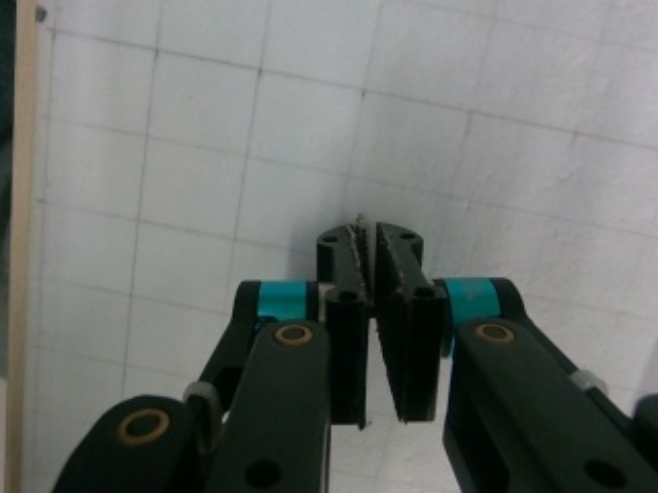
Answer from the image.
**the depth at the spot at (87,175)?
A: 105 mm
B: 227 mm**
A: 105 mm

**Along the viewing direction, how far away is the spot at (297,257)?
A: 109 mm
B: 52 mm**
A: 109 mm

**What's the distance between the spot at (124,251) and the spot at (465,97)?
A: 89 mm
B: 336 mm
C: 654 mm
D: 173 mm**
A: 89 mm

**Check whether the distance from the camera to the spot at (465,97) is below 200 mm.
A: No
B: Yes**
B: Yes

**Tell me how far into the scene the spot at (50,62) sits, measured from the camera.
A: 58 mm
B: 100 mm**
B: 100 mm

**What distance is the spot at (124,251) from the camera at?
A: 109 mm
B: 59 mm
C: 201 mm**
A: 109 mm

